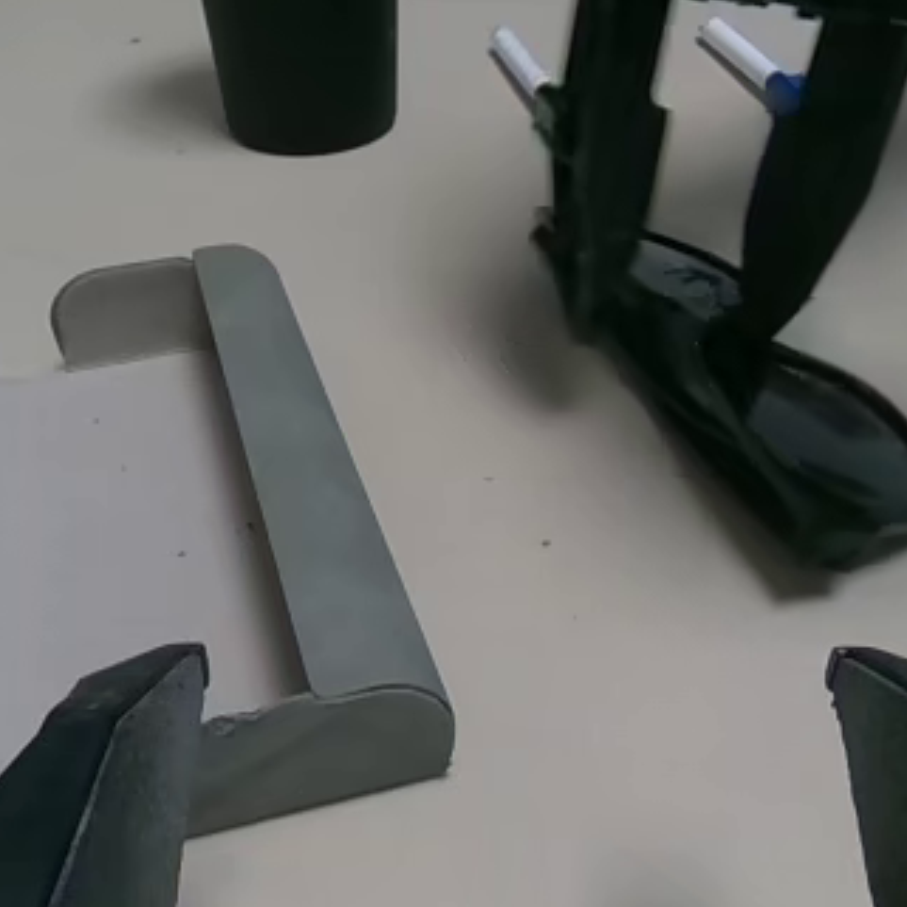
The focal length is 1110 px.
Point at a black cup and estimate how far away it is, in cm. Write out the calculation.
Location: (298, 43)
Edge pixels: (210, 45), (396, 45)
Apparent size = 396 - 210 = 186 px
Real size ≈ 6.2 cm
Depth = focal length * real size / apparent size = 1110 * 6.2 / 186 = 37.0 cm
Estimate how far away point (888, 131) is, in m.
0.220
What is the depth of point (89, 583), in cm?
22.5
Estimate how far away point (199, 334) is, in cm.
28.3
